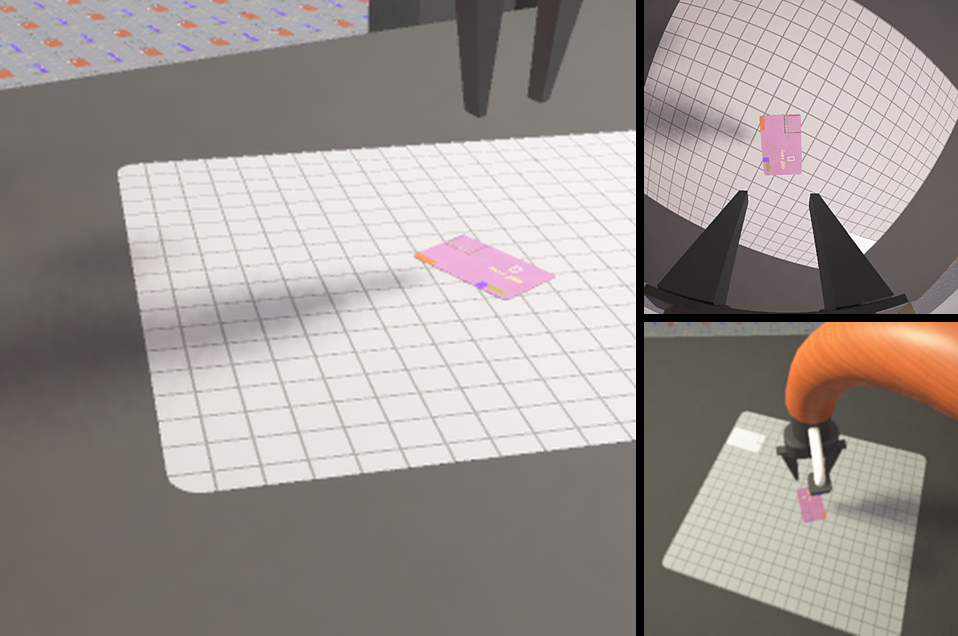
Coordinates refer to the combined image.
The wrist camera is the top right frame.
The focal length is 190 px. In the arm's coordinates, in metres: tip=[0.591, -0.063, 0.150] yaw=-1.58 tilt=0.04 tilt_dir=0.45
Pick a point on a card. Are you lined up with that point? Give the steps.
Card: pixel (781, 144)
Where the gripper would land: (782, 150)
Offset right in the image ≈ -0.002 m
Offset up in the image ≈ 0.009 m
Image right, in the arm's axes = (cos(yaw), sin(yaw)) = (cos(-1.58), sin(-1.58)) = (-0.009, -1.000)
Image up, in the arm's axes = (-sin(yaw), cos(yaw)) = (1.000, -0.009)
Move = offset right * image right + offset up * image up = -0.002 * (-0.009, -1.000) + 0.009 * (1.000, -0.009) = (0.009, 0.002) m
Goal = tip + move = (0.591, -0.063) + (0.009, 0.002) = (0.600, -0.061) m
Length of the move = sqrt(0.009^2 + 0.002^2) = 0.009 m
Lined up (within 0.02 m)? 0.009 < 0.02, so yes
